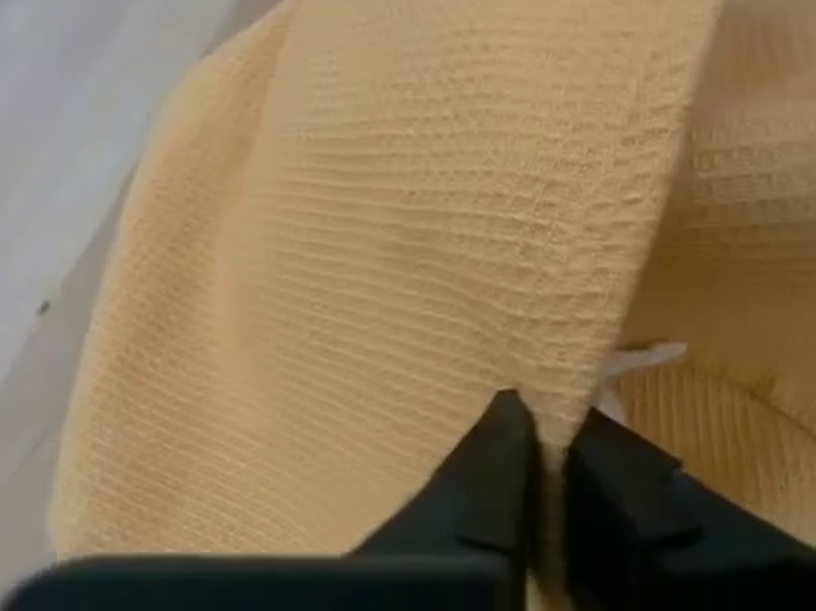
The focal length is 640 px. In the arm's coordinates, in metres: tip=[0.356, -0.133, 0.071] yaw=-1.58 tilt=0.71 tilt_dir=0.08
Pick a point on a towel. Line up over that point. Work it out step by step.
Towel: pixel (581, 391)
Spot straight below the gripper: (530, 480)
Gap right in the image ≈ 0.007 m
Gap up in the image ≈ 0.002 m
Image right, in the arm's axes = (cos(yaw), sin(yaw)) = (cos(-1.58), sin(-1.58)) = (-0.009, -1.000)
Image up, in the arm's axes = (-sin(yaw), cos(yaw)) = (1.000, -0.009)
Move = gap right × image right + gap up × image up = 0.007 × (-0.009, -1.000) + 0.002 × (1.000, -0.009) = (0.002, -0.007) m
New position = tip + move = (0.356, -0.133) + (0.002, -0.007) = (0.358, -0.140) m
Distance to move = √(0.002² + (-0.007)²) = 0.007 m
Lined up already (within 0.02 m)? 0.007 < 0.02, so yes
